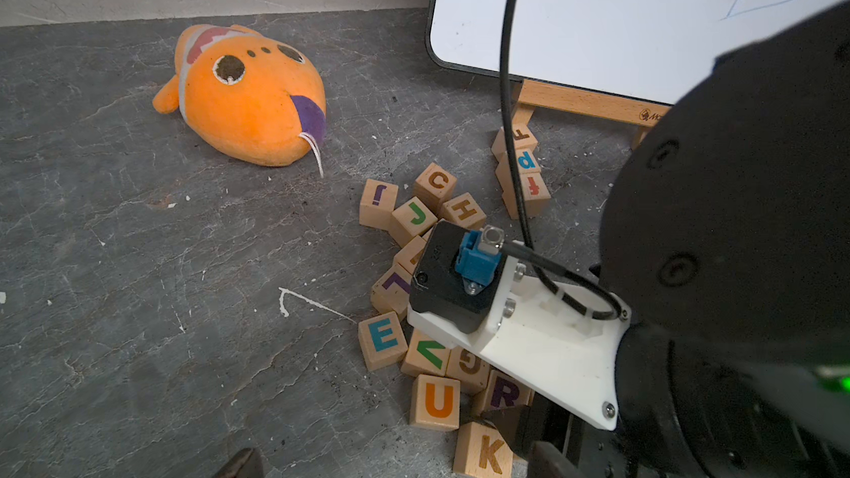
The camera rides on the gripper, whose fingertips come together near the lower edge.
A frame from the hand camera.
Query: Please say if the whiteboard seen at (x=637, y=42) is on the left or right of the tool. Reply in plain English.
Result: The side of the gripper that the whiteboard seen at (x=637, y=42) is on is the right.
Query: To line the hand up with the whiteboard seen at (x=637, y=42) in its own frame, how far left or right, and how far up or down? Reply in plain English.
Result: The in-plane displacement from the gripper axis to the whiteboard seen at (x=637, y=42) amounts to 24.0 cm to the right and 13.0 cm up.
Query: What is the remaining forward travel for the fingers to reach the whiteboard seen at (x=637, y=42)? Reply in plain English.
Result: Along the gripper's pointing direction, the whiteboard seen at (x=637, y=42) lies ahead of the fingertips by 33.5 cm.
